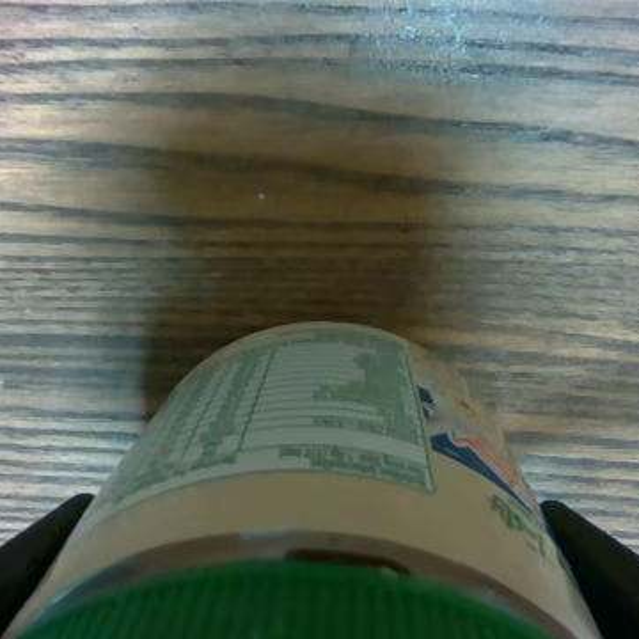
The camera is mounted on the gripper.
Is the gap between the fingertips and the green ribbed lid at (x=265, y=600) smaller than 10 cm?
yep

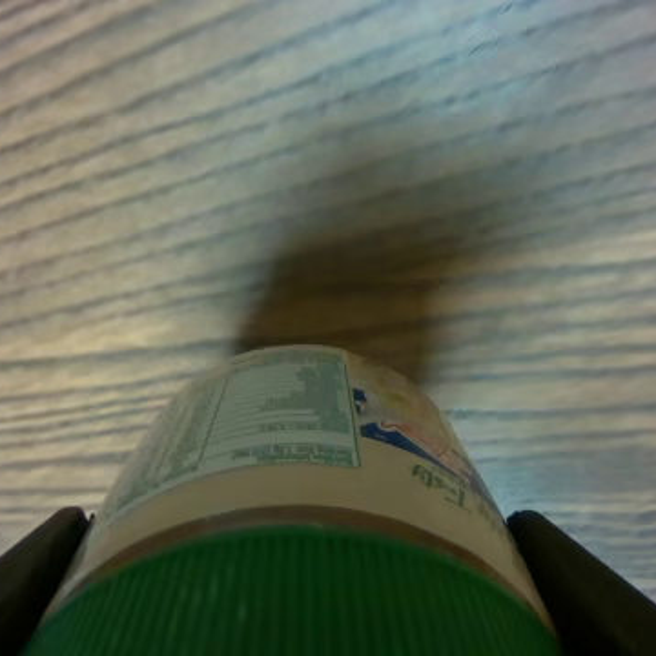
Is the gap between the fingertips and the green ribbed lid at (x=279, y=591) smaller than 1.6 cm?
nope

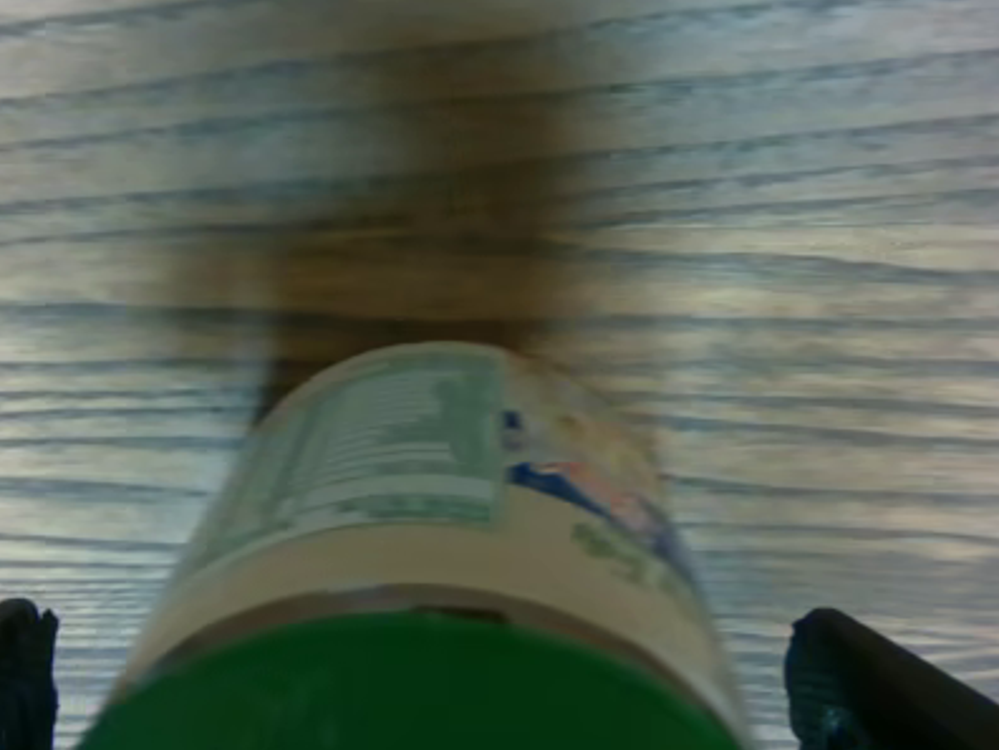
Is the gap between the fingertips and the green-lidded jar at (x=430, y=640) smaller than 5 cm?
yep

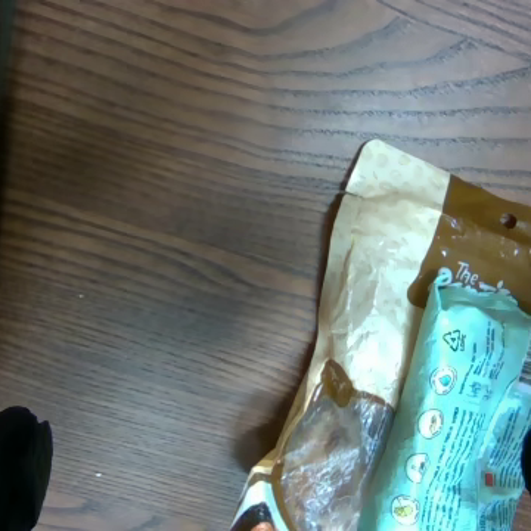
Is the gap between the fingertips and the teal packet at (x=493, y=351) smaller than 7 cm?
nope

